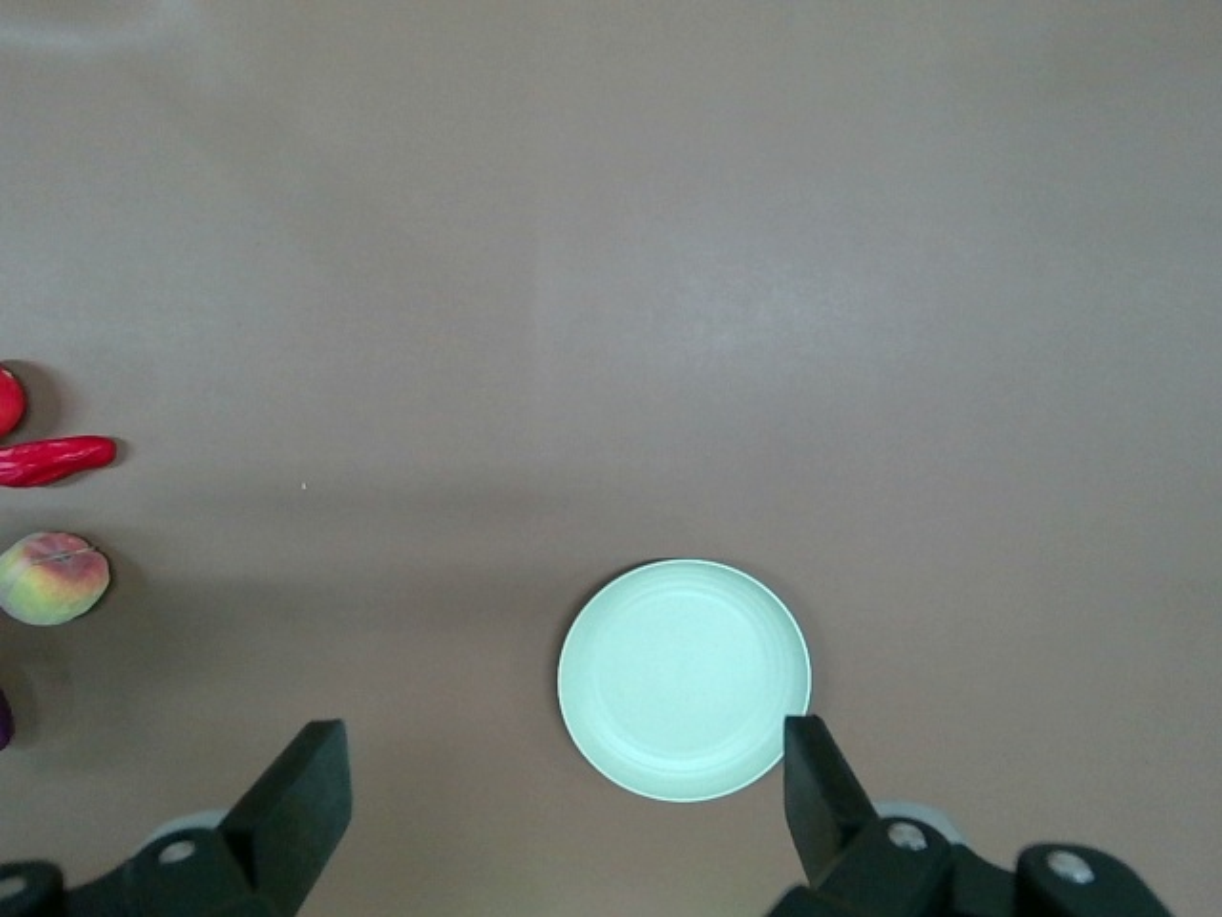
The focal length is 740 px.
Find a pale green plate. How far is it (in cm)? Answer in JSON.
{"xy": [684, 663], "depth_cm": 66.3}
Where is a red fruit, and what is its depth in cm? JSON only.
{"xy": [10, 390], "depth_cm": 62.4}
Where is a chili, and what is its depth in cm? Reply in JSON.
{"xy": [41, 463], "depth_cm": 62.2}
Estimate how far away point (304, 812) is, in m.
0.128
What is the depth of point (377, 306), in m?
0.638
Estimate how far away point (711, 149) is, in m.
0.621
